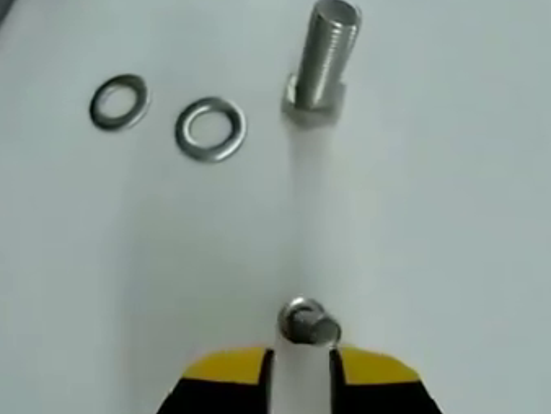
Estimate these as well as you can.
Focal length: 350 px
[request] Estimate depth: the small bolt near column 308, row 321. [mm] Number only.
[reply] 139
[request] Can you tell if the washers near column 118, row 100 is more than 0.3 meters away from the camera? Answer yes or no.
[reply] no
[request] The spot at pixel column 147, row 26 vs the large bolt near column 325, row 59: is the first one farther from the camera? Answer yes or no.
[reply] yes
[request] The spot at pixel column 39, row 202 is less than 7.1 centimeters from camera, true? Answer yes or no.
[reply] no
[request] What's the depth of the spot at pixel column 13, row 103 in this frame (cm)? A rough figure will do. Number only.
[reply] 17
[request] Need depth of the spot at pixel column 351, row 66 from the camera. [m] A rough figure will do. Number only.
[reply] 0.18
